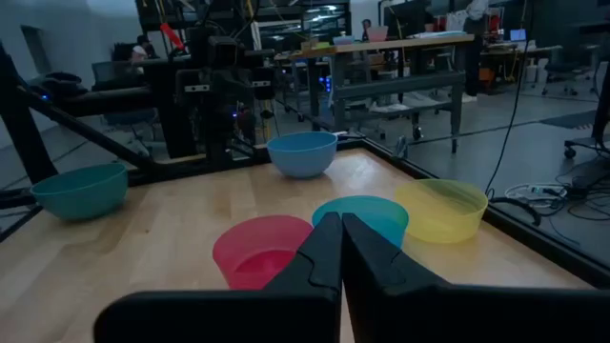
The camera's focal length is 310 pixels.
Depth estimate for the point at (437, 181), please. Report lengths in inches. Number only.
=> 18.3
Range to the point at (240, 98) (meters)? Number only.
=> 0.543
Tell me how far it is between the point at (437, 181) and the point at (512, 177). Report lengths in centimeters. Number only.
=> 223.3
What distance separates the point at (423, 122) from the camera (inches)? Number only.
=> 146.9
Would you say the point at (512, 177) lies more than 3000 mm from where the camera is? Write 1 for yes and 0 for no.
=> 0
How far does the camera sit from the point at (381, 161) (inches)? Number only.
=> 27.3
